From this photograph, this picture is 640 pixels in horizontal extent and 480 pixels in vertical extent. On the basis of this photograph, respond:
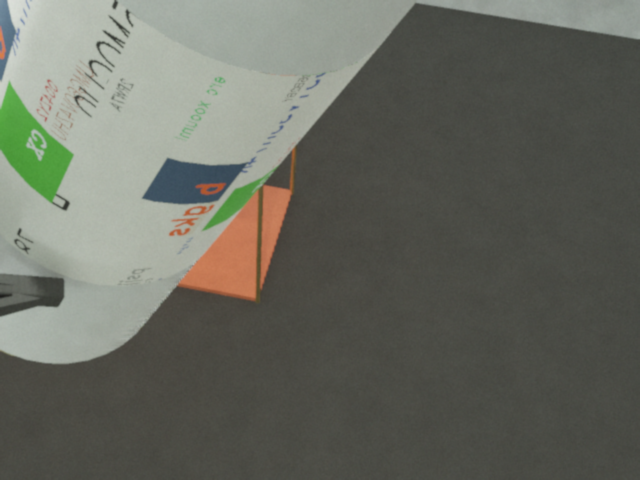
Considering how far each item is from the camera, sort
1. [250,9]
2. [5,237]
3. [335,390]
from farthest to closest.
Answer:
[335,390] > [5,237] > [250,9]

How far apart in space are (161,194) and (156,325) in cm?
137.0

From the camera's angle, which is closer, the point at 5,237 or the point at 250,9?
the point at 250,9

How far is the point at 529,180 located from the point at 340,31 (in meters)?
1.79

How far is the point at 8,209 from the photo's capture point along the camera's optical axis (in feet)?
0.82

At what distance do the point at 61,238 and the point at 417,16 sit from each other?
2.20 metres

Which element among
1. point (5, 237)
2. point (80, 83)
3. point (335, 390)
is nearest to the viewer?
point (80, 83)

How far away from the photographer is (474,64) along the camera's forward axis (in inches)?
86.43

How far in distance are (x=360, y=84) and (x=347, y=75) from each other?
1935 mm

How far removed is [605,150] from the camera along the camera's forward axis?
1994 millimetres

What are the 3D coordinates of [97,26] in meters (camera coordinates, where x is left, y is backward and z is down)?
(0.046, -0.179, -0.044)

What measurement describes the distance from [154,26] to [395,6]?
0.05 metres

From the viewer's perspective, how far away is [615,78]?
2196 millimetres

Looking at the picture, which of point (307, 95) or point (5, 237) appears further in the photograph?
point (5, 237)

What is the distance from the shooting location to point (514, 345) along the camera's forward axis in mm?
1584

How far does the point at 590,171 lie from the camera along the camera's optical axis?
1.94m

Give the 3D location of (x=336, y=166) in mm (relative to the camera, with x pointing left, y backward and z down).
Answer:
(-36, -1890, -160)

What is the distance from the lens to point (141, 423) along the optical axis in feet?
4.66

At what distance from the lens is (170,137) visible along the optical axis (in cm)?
20.0

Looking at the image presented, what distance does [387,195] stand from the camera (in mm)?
1838

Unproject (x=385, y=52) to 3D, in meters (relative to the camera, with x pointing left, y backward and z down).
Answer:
(-0.166, -2.204, -0.475)

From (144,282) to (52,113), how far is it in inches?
3.19
